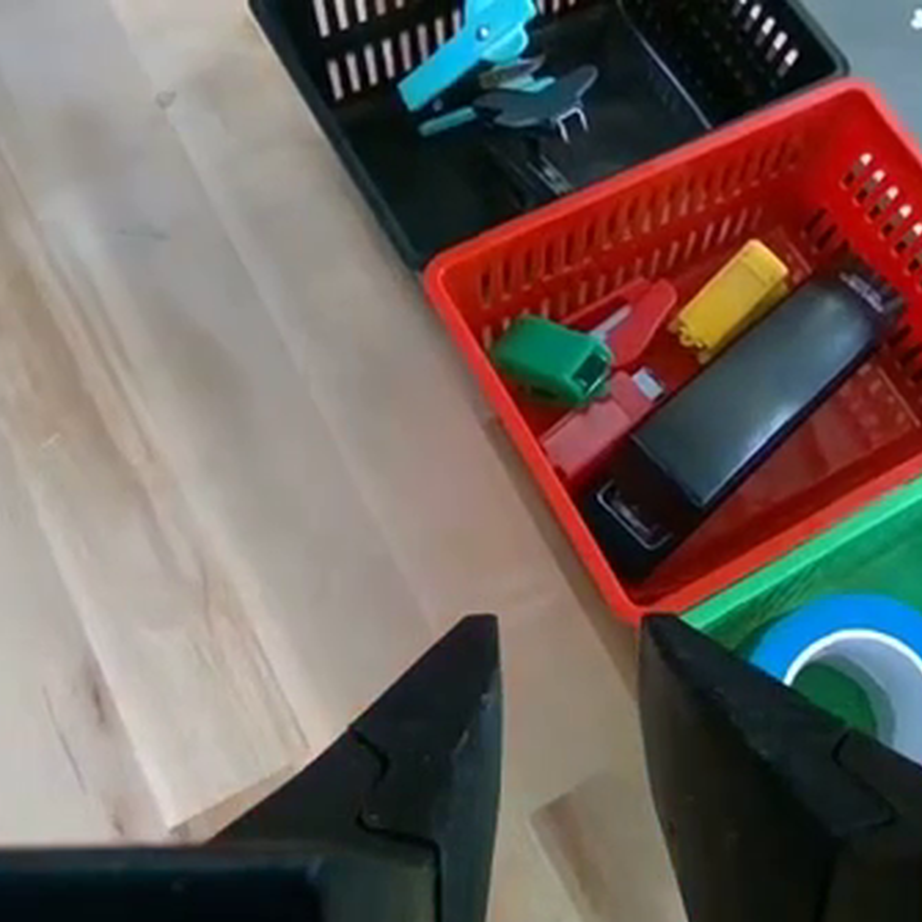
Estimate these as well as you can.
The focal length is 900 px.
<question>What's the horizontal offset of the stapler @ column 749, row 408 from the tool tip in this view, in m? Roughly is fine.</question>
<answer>Right by 0.06 m</answer>
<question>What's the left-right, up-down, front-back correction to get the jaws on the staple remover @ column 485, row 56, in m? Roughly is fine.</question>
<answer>Left by 0.01 m / up by 0.09 m / forward by 0.22 m</answer>
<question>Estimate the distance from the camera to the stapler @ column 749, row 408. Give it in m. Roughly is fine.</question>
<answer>About 0.23 m</answer>
